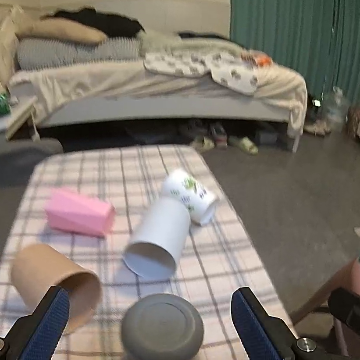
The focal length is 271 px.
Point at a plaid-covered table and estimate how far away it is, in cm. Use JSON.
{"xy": [203, 284], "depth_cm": 34.9}
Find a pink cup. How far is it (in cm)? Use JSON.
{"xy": [81, 212], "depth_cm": 39.3}
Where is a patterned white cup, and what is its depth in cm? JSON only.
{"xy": [190, 195], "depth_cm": 41.5}
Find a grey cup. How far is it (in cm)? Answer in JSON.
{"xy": [161, 341], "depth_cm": 18.9}
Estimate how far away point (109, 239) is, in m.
0.417
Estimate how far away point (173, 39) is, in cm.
187.7
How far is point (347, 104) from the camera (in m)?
2.105
